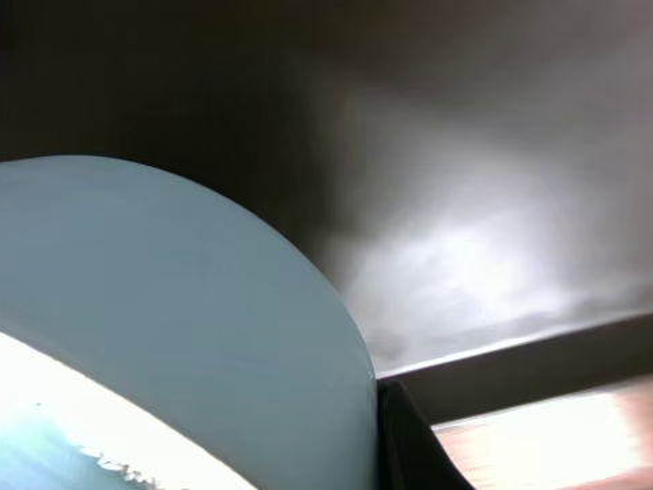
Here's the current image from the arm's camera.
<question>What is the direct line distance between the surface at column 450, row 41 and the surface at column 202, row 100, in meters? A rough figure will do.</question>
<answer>Straight line: 0.06m.</answer>
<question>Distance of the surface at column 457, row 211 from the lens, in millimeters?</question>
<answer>That's 121mm.</answer>
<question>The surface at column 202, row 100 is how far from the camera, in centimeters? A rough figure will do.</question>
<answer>The camera is 11cm from the surface at column 202, row 100.</answer>
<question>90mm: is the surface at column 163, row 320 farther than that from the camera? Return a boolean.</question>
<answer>false</answer>
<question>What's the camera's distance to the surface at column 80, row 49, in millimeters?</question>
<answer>110mm or so.</answer>
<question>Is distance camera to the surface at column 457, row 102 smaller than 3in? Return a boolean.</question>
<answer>false</answer>
